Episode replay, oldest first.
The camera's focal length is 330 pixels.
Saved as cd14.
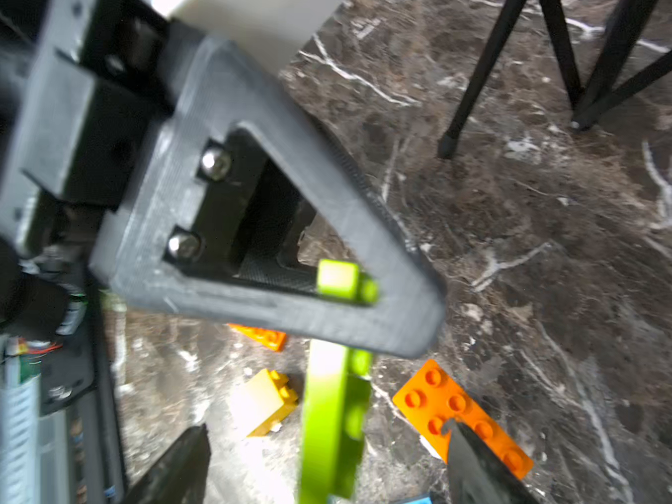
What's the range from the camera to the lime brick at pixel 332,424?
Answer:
Approximately 86 millimetres.
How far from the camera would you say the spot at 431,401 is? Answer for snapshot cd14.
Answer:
I'd say 185 millimetres.
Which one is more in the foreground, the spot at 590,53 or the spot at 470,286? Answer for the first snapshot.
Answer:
Should be the spot at 470,286.
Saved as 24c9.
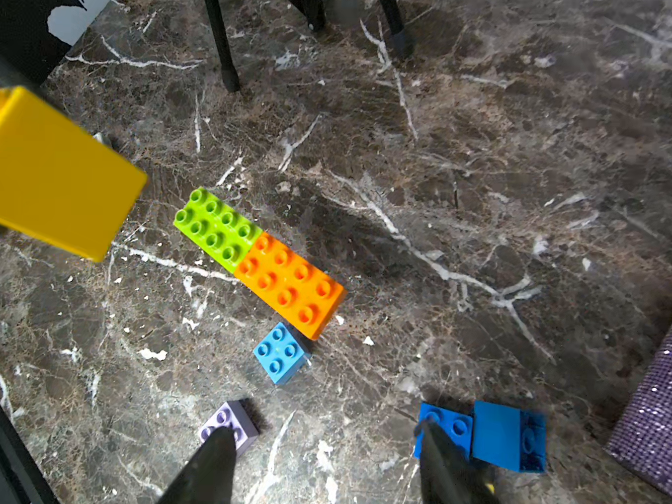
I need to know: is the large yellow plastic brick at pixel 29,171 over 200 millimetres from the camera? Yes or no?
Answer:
no
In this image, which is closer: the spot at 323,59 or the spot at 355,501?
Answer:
The spot at 355,501, by the look of it.
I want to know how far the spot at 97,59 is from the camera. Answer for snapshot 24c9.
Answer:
Depth: 494 millimetres.
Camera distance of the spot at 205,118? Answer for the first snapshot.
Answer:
Looks like 75 millimetres.
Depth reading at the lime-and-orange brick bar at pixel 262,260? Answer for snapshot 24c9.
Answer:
Close to 198 millimetres.
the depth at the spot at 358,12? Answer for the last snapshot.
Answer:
The spot at 358,12 sits about 388 millimetres away.
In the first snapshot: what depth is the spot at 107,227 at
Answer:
Somewhere near 83 millimetres.
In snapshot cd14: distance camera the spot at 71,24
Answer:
Its depth is about 69 millimetres.
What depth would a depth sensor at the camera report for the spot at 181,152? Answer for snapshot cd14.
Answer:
77 millimetres, roughly.
